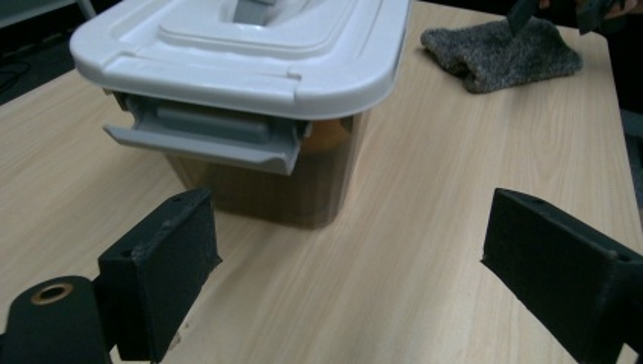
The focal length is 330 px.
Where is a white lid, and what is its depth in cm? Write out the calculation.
Location: (304, 67)
Edges: (75, 59), (398, 59)
Size in pixels = 398 - 75 = 323 px
Physical size ≈ 15.4 cm
Distance = focal length × physical size / size in pixels = 330 × 15.4 / 323 = 15.7 cm
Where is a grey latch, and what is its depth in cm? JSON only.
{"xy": [249, 15], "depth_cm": 17.9}
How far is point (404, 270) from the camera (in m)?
0.228
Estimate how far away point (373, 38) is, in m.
0.169
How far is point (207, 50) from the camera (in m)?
0.171
